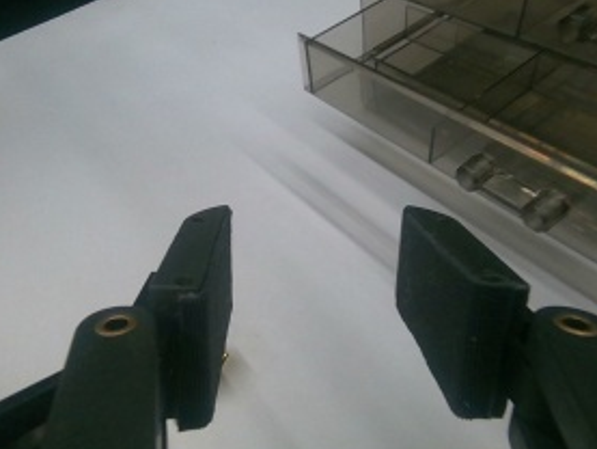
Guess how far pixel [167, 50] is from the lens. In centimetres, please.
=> 35.2 centimetres.
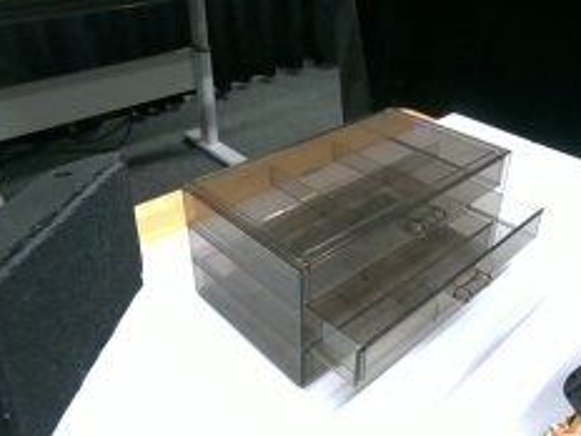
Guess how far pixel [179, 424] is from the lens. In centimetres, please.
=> 35.4 centimetres.
